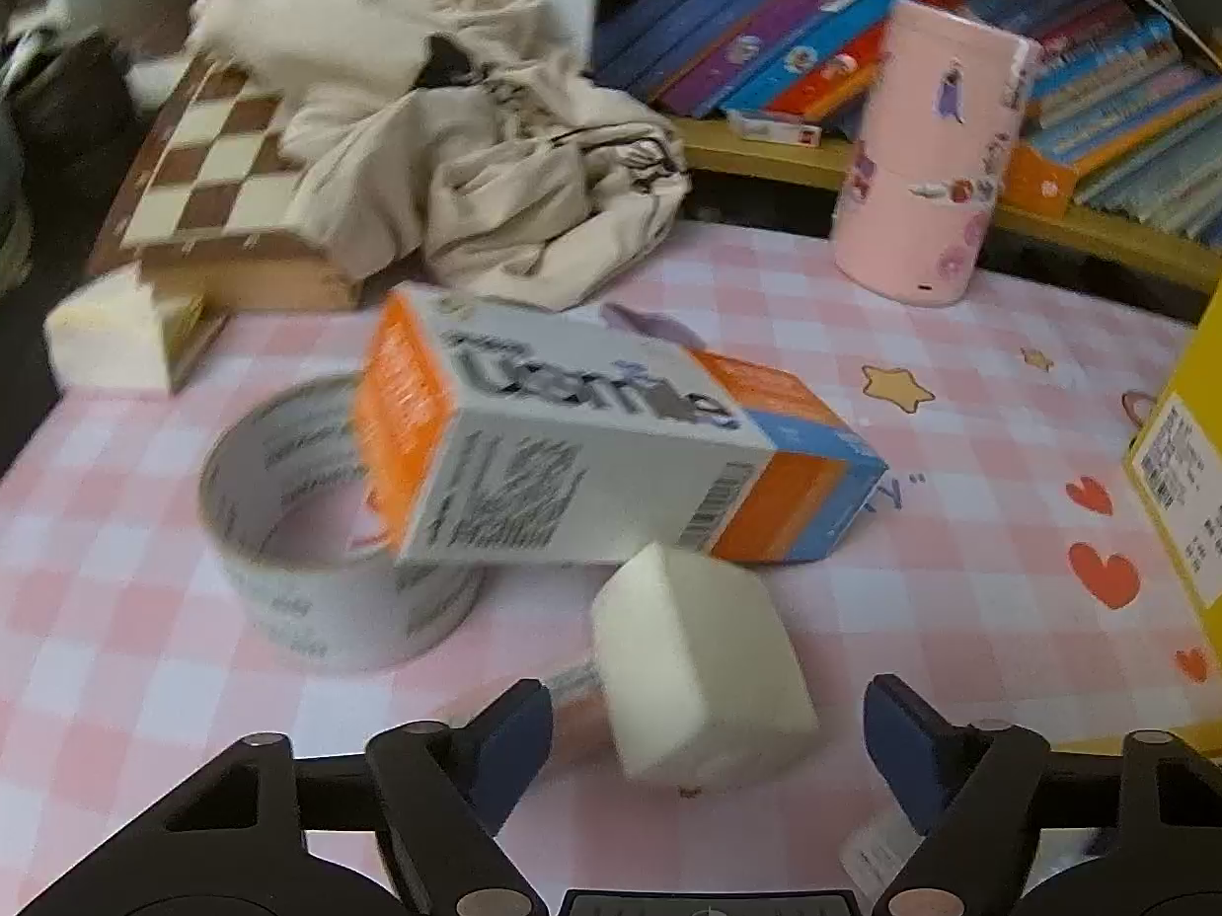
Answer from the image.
<question>Turn the photo upside down with a half-turn. Is the white foam block at (700, 672) then to the right or left of the tape roll?</question>
<answer>left</answer>
<question>If the image were flipped left-to-right, on which side of the white foam block at (700, 672) would the tape roll be, left or right?</question>
<answer>right</answer>
